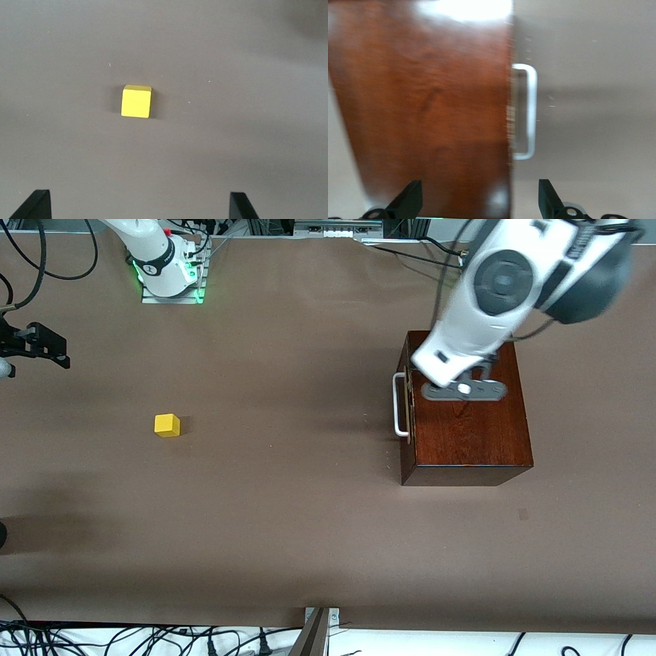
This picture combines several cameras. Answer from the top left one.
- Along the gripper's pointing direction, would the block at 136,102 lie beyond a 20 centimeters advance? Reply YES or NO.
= YES
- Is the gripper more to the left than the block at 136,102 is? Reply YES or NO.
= NO
